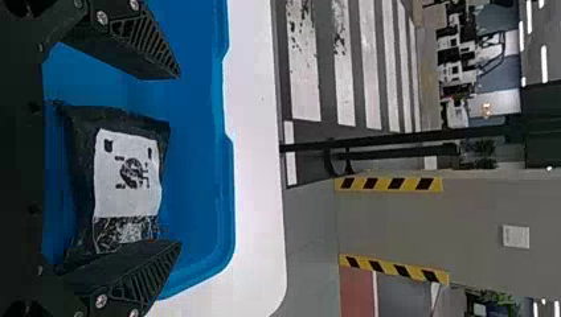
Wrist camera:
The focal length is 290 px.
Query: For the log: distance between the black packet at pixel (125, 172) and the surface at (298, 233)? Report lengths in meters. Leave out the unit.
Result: 1.74
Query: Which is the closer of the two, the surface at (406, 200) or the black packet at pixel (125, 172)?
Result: black packet at pixel (125, 172)
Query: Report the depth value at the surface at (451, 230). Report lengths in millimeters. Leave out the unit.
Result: 1886
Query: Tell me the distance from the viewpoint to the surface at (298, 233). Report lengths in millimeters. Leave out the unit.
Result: 1881
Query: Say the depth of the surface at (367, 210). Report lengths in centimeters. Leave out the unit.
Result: 221
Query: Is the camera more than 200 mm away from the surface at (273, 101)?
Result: yes
